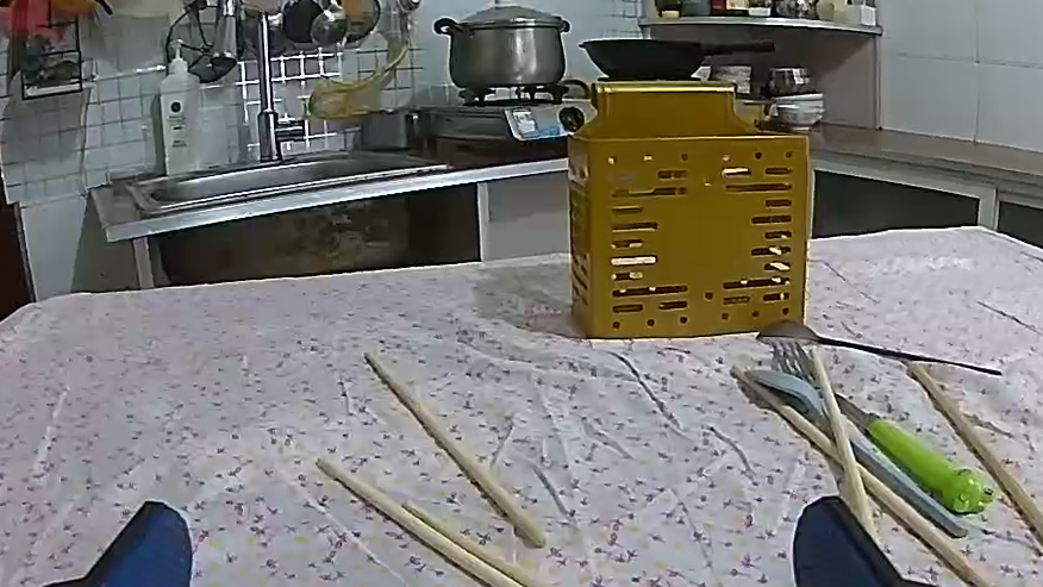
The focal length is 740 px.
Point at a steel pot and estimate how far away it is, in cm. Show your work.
Pixel: (504, 47)
Edges: (451, 48), (561, 39)
Size in pixels = sqrt((561 - 451)^2 + (48 - 39)^2) = 110 px
True size: about 23.4 cm
Distance from the camera = focal length * true size / size in pixels = 740 * 23.4 / 110 = 157.4 cm
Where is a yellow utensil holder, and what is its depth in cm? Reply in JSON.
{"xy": [689, 207], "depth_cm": 45.5}
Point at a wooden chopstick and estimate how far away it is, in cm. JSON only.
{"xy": [372, 498], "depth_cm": 30.7}
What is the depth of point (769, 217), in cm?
46.1
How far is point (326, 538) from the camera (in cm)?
28.2
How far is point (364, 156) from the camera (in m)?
1.53
